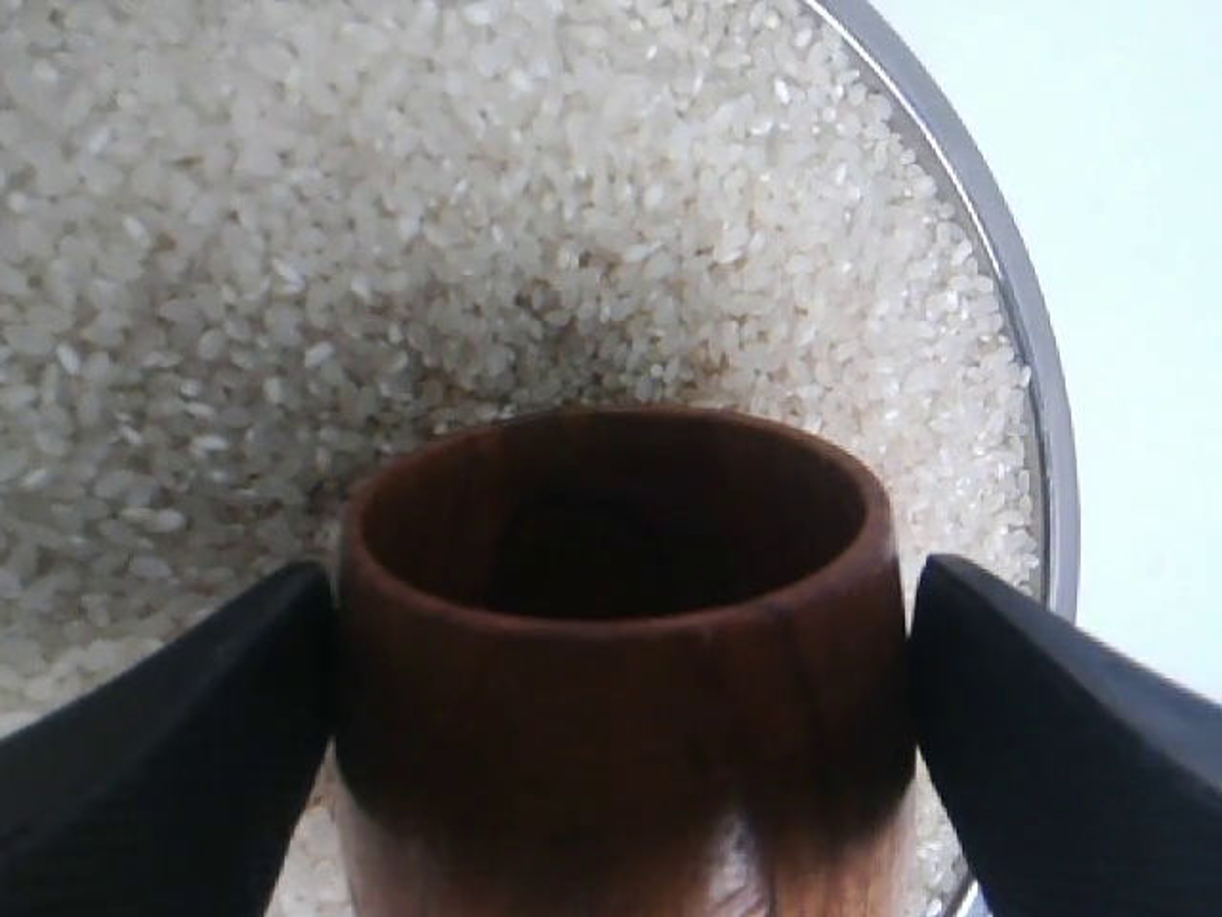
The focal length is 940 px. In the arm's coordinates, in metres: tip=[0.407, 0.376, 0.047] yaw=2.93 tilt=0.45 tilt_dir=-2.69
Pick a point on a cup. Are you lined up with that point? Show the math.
Cup: at (621, 690)
Spot straight below the gripper: (622, 684)
Error right in the picture ≈ -0.014 m
Error up in the picture ≈ 0.013 m
Picture right, in the arm's axes = (cos(yaw), sin(yaw)) = (cos(2.93), sin(2.93)) = (-0.978, 0.210)
Picture up, in the arm's axes = (-sin(yaw), cos(yaw)) = (-0.210, -0.978)
Move = error right × picture right + error up × picture up = -0.014 × (-0.978, 0.210) + 0.013 × (-0.210, -0.978) = (0.011, -0.016) m
New position = tip + move = (0.407, 0.376) + (0.011, -0.016) = (0.418, 0.360) m
Length of the move = √(0.011² + (-0.016)²) = 0.019 m
Lined up (within 0.02 m)? 0.019 < 0.02, so yes
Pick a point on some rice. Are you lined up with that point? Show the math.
Rice: at (384, 230)
Spot straight below the gripper: (622, 684)
Error right in the picture ≈ -0.026 m
Error up in the picture ≈ 0.058 m
Picture right, in the arm's axes = (cos(yaw), sin(yaw)) = (cos(2.93), sin(2.93)) = (-0.978, 0.210)
Picture up, in the arm's axes = (-sin(yaw), cos(yaw)) = (-0.210, -0.978)
Move = error right × picture right + error up × picture up = -0.026 × (-0.978, 0.210) + 0.058 × (-0.210, -0.978) = (0.013, -0.062) m
New position = tip + move = (0.407, 0.376) + (0.013, -0.062) = (0.420, 0.314) m
Length of the move = √(0.013² + (-0.062)²) = 0.063 m
Lined up (within 0.02 m)? 0.063 ≥ 0.02, so no
